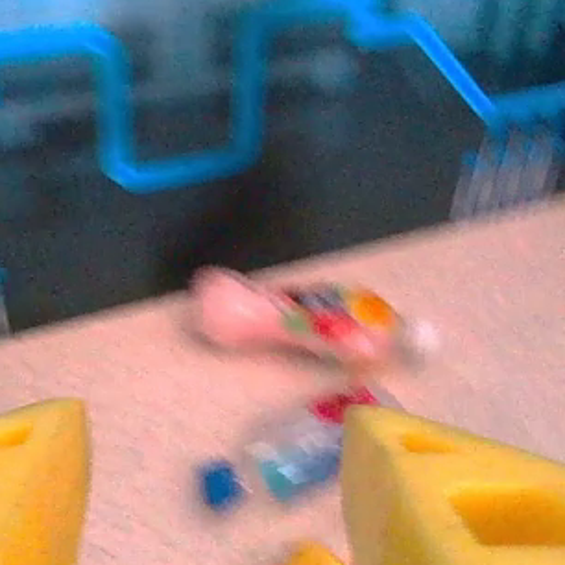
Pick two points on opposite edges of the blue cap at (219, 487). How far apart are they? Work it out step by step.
Real size ≈ 3.1 cm
Edge pixels: (208, 464), (229, 505)
Size in pixels = √((229 − 208)² + (505 − 464)²) = 46 px
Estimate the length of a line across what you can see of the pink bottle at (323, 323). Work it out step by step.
Real size ≈ 20.5 cm
Edge pixels: (194, 304), (431, 339)
Size in pixels = √((431 − 194)² + (339 − 304)²) = 240 px
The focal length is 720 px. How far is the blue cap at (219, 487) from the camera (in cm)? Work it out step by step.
Distance = focal length × real size ÷ size in pixels = 720 × 3.1 ÷ 46 = 48.5 cm
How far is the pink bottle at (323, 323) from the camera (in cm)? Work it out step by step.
Distance = focal length × real size ÷ size in pixels = 720 × 20.5 ÷ 240 = 61.5 cm
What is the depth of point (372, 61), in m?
0.633
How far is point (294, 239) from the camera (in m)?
0.723
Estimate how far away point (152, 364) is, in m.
0.638
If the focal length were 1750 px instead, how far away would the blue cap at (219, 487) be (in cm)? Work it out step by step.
Distance = focal length × real size ÷ size in pixels = 1750 × 3.1 ÷ 46 = 117.9 cm
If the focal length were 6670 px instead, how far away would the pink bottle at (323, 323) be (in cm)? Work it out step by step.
Distance = focal length × real size ÷ size in pixels = 6670 × 20.5 ÷ 240 = 569.7 cm
